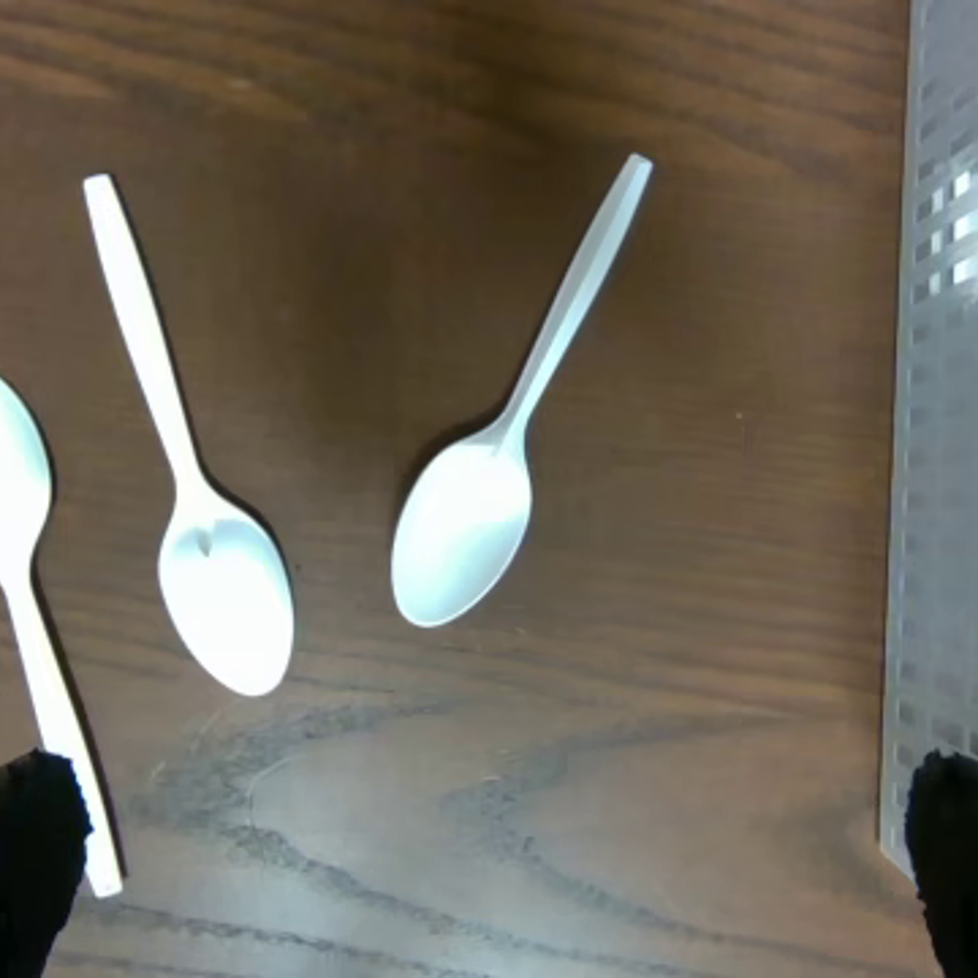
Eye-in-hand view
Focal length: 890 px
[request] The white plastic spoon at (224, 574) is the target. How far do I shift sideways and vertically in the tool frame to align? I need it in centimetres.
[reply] Shift 8.2 centimetres left and 7.3 centimetres down.
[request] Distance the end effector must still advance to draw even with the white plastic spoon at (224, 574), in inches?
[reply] Close to 6.5 inches.
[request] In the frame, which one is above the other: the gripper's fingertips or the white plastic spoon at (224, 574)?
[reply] The white plastic spoon at (224, 574) appears above the gripper's fingertips in the frame.
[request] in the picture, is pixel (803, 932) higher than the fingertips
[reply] No.
